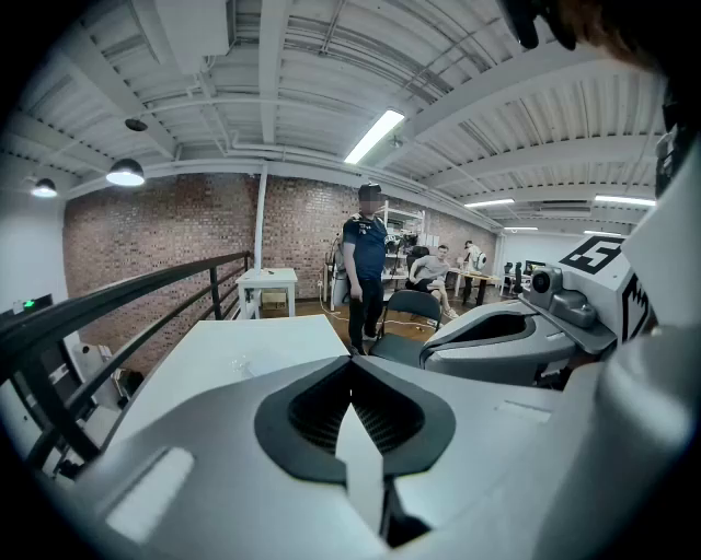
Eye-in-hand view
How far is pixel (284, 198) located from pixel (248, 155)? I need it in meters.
approximately 1.02 metres

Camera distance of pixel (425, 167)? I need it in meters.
approximately 3.11 metres

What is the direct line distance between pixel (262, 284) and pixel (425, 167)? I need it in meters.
approximately 3.89 metres

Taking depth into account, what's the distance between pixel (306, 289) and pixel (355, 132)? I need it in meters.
approximately 2.92 metres

